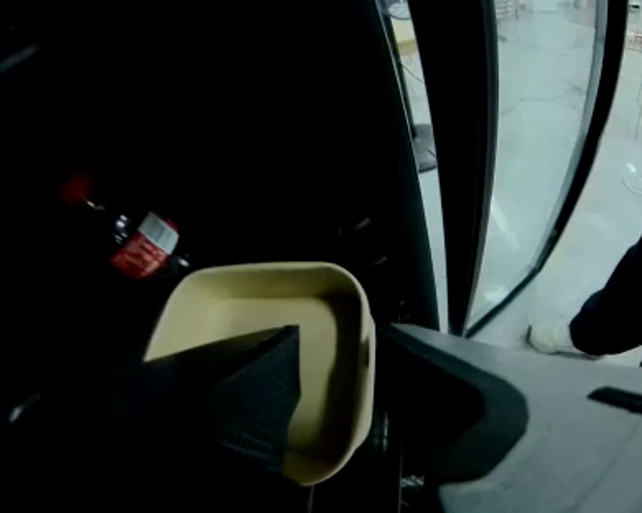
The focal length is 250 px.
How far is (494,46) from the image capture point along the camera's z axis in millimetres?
87

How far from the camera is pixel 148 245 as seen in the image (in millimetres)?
187

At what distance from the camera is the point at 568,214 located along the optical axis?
0.431 m

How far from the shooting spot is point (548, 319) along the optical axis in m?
0.643

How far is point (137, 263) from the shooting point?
0.615ft

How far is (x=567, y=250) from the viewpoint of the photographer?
67.6 cm

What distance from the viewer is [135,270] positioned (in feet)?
0.622
